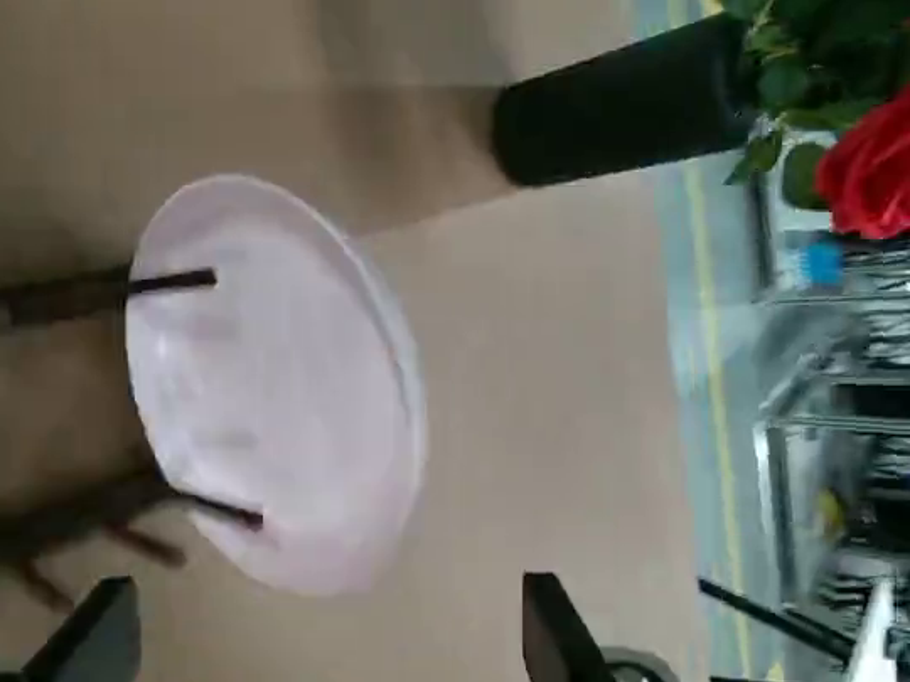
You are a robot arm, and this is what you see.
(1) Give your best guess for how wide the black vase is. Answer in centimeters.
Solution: roughly 8.8 cm
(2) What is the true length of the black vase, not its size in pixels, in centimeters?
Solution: roughly 18.9 cm
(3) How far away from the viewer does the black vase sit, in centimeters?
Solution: roughly 46.6 cm
